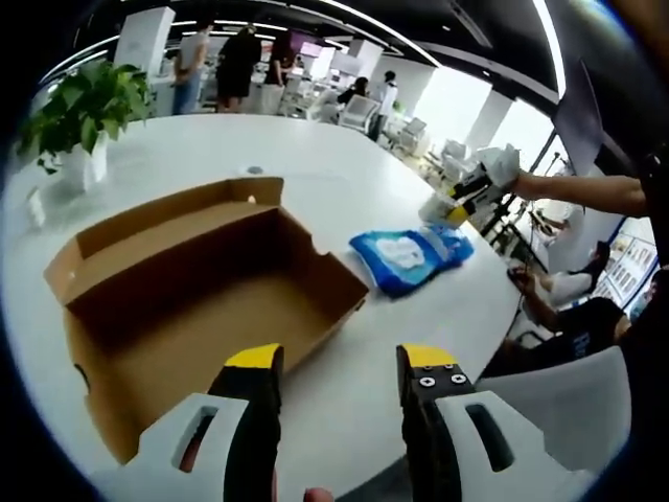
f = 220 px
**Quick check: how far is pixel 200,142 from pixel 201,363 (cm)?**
60.7

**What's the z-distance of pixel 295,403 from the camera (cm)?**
19.0

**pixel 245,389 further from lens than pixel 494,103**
No.

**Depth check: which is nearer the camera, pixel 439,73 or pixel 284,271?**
pixel 284,271

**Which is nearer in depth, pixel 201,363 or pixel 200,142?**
pixel 201,363

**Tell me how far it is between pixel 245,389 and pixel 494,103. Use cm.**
570.7

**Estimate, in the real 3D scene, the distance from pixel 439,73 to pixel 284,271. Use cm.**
612.3

